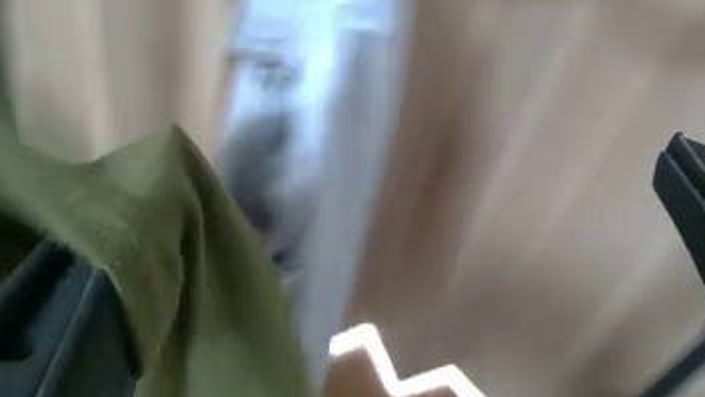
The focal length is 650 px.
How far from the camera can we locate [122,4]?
31.86 inches

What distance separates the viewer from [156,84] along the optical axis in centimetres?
90.5

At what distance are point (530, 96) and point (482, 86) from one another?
5.2 cm

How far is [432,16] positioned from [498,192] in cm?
24.9

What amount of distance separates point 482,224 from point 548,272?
0.116 metres

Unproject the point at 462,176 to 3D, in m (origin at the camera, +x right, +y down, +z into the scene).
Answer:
(0.137, -0.028, 0.807)

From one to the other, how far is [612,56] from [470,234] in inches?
12.70

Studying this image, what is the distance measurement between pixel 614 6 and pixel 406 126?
0.276 meters

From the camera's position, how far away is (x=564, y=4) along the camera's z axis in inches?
24.05

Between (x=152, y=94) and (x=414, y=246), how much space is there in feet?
1.389

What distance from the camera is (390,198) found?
0.883 meters

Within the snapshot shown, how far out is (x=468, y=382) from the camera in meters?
1.139

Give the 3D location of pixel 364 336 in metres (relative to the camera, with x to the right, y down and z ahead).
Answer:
(0.022, 0.236, 1.132)

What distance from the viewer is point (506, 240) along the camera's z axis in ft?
2.821

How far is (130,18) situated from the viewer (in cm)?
82.5

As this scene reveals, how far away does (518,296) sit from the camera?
3.050 feet

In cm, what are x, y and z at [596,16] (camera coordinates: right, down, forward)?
(23.2, -17.3, 60.9)

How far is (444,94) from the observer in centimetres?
73.2
